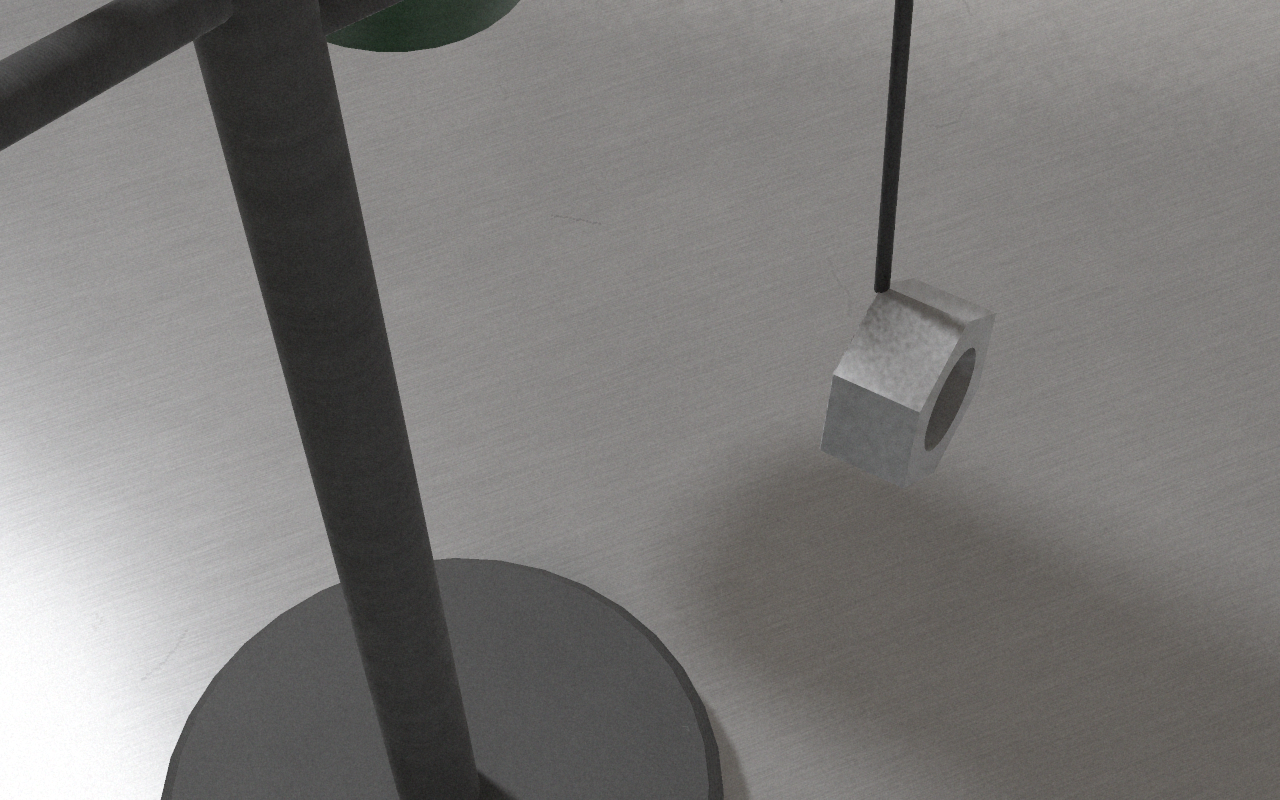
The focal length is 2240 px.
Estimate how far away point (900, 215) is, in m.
0.571
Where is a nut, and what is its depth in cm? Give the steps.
Position in the image: (906, 381)
Endpoints: (864, 470), (946, 292)
Size in pixels = √((946 - 864)² + (470 - 292)²) = 196 px
Real size ≈ 3.5 cm
Depth = focal length · real size / size in pixels = 2240 · 3.5 / 196 = 40.0 cm
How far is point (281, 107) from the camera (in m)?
0.290
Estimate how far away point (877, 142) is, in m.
0.586
